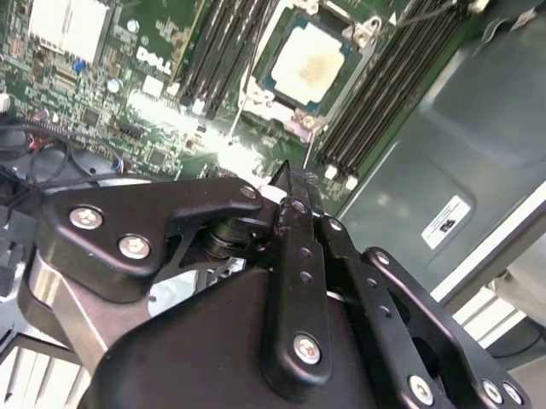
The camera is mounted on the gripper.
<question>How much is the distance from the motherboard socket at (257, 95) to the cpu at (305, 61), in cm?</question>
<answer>4 centimetres.</answer>
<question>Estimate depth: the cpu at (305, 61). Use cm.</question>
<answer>24 centimetres.</answer>
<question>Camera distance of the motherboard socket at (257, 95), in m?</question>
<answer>0.26 metres.</answer>
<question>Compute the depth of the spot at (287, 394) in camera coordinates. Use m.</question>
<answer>0.06 metres.</answer>
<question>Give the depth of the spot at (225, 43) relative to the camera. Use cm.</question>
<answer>24 centimetres.</answer>
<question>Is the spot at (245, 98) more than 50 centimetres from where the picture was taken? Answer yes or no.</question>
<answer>No.</answer>
